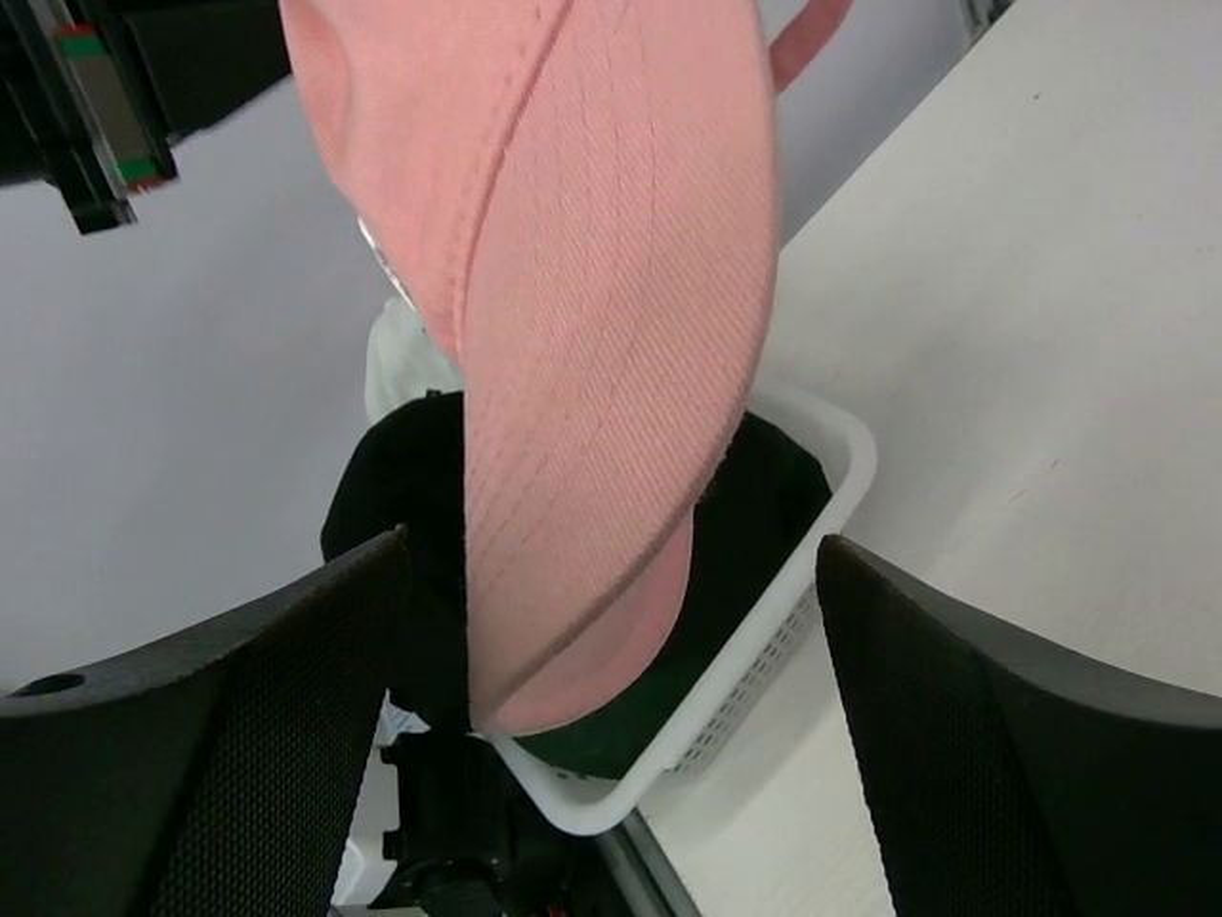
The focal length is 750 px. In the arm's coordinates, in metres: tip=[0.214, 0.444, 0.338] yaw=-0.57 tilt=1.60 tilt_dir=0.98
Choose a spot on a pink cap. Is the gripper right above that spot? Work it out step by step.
Pink cap: pixel (558, 163)
Spot straight below the gripper: (1002, 855)
Offset right in the image ≈ 0.035 m, ignoring height (the point only appears left of the landing spot because of the viewpoint)
Offset up in the image ≈ 0.013 m
Image right, in the arm's axes = (cos(yaw), sin(yaw)) = (cos(-0.57), sin(-0.57)) = (0.842, -0.540)
Image up, in the arm's axes = (-sin(yaw), cos(yaw)) = (0.540, 0.842)
Move = offset right * image right + offset up * image up = 0.035 * (0.842, -0.540) + 0.013 * (0.540, 0.842) = (0.036, -0.008) m
New position = tip + move = (0.214, 0.444) + (0.036, -0.008) = (0.250, 0.436) m
Distance to move = sqrt(0.036^2 + (-0.008)^2) = 0.037 m
Lined up (within 0.02 m)? 0.037 >= 0.02, so no
